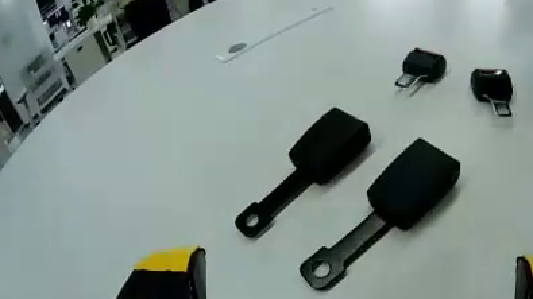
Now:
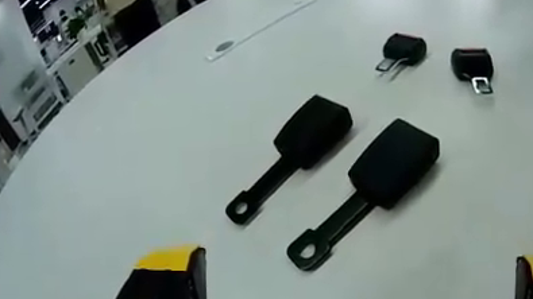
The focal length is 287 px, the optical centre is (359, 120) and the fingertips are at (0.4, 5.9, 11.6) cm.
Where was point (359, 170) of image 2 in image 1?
[378, 189]
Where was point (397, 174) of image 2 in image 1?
[416, 196]
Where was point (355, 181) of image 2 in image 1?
[373, 200]
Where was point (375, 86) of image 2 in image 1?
[394, 102]
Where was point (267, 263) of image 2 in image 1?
[278, 279]
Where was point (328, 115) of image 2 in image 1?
[347, 129]
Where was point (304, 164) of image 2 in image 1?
[319, 179]
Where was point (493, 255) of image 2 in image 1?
[508, 280]
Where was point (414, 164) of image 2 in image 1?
[434, 187]
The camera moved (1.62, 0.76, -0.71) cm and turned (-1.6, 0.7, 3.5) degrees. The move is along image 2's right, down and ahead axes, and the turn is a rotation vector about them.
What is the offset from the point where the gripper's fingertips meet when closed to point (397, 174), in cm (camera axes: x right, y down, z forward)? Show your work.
In image 1: (416, 196)
Lens distortion: too large to triangulate
Depth by eye ≈ 22.7 cm
Right of the camera = (x − centre x) × depth ÷ focal length = (397 − 359) × 22.7 ÷ 287 = 3.0 cm
Down from the camera = (y − centre y) × depth ÷ focal length = (174 − 120) × 22.7 ÷ 287 = 4.3 cm
From the fingertips = (right, down, depth) − fingertips = (3.0, 4.3, 22.7) − (0.4, 5.9, 11.6) = (2.6, -1.6, 11.1) cm
Is that point where the fingertips would close? no
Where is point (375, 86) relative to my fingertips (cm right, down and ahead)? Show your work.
In image 1: (394, 102)
Lens distortion: small
Without the rotation = (394, 102) rotated by (1.6, -0.7, -3.5) degrees = (389, 92)
Parallax in x = 389 − 375 = 14 px
Pixels from centre = 389 − 359 = 30 px
Depth = (focal length × move right − pixels from centre × move ahead) ÷ parallax = (287 × 1.62 − 30 × (-0.71)) ÷ 14 = (464.94 − (-21.3)) ÷ 14 = 486.24 ÷ 14 = 34.7 cm
Right of the camera = (x − centre x) × depth ÷ focal length = (375 − 359) × 34.7 ÷ 287 = 1.9 cm
Down from the camera = (y − centre y) × depth ÷ focal length = (86 − 120) × 34.7 ÷ 287 = -4.1 cm
From the fingertips = (right, down, depth) − fingertips = (1.9, -4.1, 34.7) − (0.4, 5.9, 11.6) = (1.5, -10.0, 23.1) cm
Is that point where the fingertips would close? no
